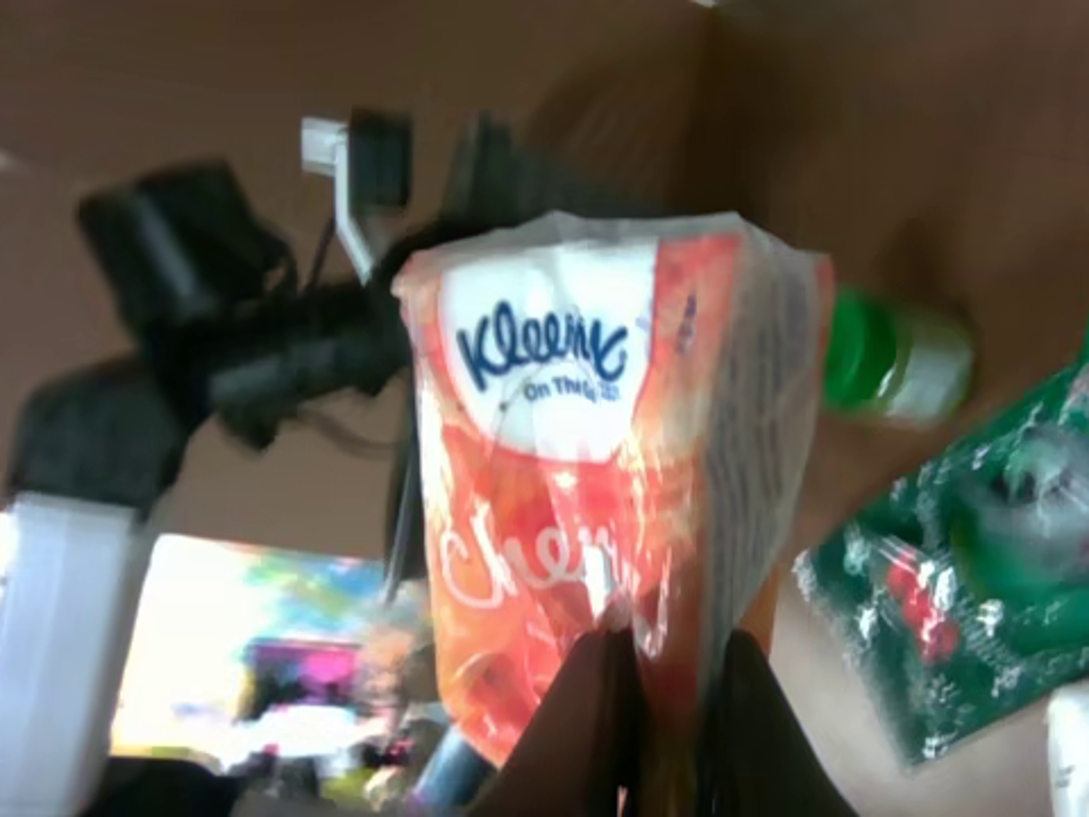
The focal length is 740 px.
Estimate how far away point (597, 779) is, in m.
0.064
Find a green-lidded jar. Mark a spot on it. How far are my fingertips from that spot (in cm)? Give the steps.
Where the fingertips would meet: at (652, 676), depth ≈ 9.5 cm
Green-lidded jar: at (899, 350), depth ≈ 41.1 cm
Ahead = object depth − fingertip depth = 41.1 − 9.5 = 31.6 cm
Right of the fingertips ≈ 13.8 cm
Down from the fingertips ≈ -6.6 cm
Straight-line distance = √(ahead² + right² + down²) = √(31.6² + 13.8² + (-6.6)²) = 35.1 cm
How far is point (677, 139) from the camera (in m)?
0.946
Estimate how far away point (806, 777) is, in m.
0.061
